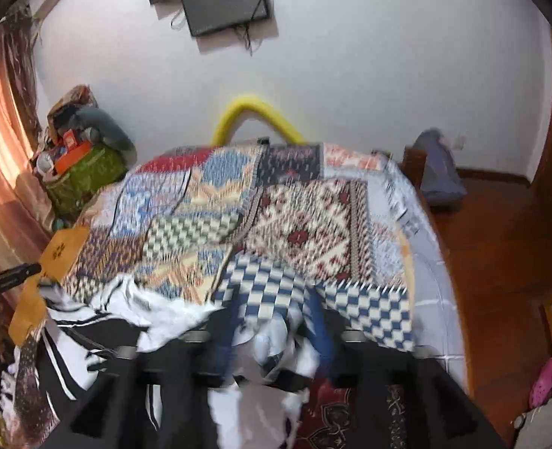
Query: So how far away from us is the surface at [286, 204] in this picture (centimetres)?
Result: 44.1 cm
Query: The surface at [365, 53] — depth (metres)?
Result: 0.853 m
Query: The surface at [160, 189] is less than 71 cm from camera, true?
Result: Yes
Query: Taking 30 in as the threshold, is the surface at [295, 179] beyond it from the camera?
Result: No
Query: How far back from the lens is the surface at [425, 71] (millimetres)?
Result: 828 mm
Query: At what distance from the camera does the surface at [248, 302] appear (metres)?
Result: 0.242 m
